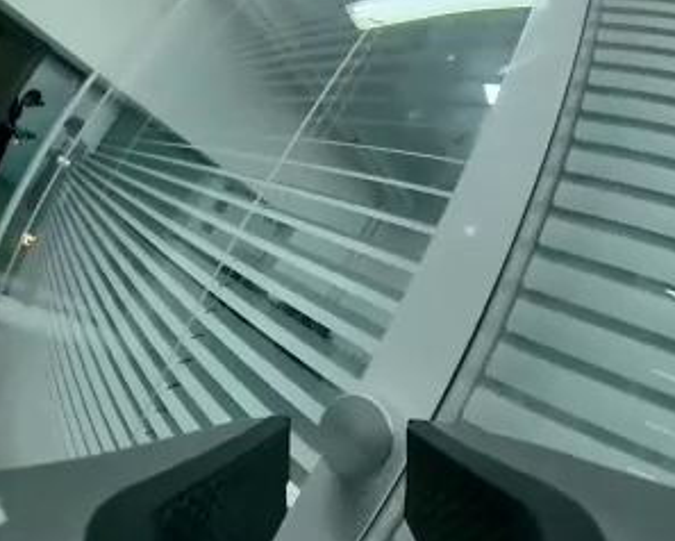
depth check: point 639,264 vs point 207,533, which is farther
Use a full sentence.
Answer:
Of point 639,264 and point 207,533, the more distant from the viewpoint is point 639,264.
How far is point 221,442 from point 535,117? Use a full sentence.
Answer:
Measured in 3D, the distance from point 221,442 to point 535,117 is 18.2cm.
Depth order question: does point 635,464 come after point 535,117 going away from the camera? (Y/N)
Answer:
N
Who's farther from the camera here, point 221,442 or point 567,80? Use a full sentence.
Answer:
Of point 221,442 and point 567,80, the more remote from the camera is point 567,80.
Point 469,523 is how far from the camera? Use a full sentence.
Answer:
Point 469,523 has a depth from the camera of 6.9cm.
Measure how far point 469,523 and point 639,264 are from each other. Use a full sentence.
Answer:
The straight-line distance between point 469,523 and point 639,264 is 11.8cm.
